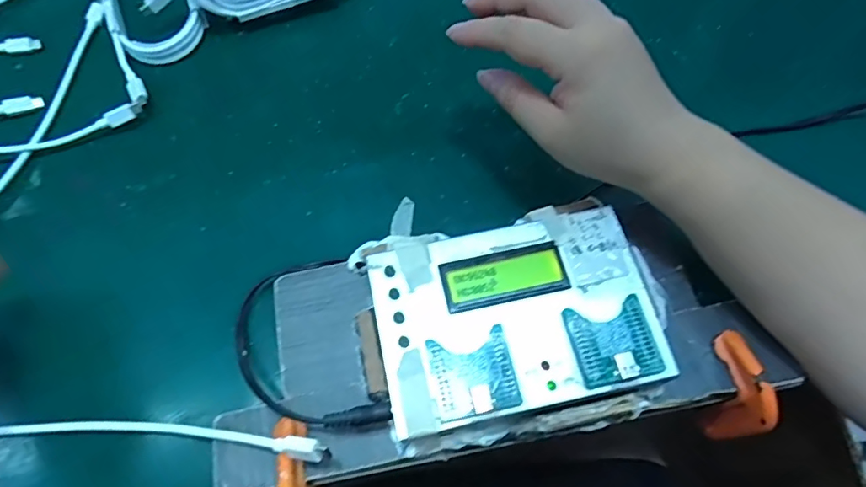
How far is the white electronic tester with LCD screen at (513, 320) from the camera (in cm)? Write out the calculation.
Edge pixels: (377, 339), (643, 274)
Real size ≈ 15.0 cm
Apparent size = √((643 - 377)² + (339 - 274)²) = 274 px
Focal length ≈ 520 px
Depth = focal length × real size / apparent size = 520 × 15.0 / 274 = 28.5 cm
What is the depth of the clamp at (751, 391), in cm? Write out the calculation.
Edge pixels: (731, 329), (731, 439)
Real size ≈ 6.2 cm
Apparent size = 439 - 329 = 110 px
Depth = focal length × real size / apparent size = 520 × 6.2 / 110 = 29.3 cm
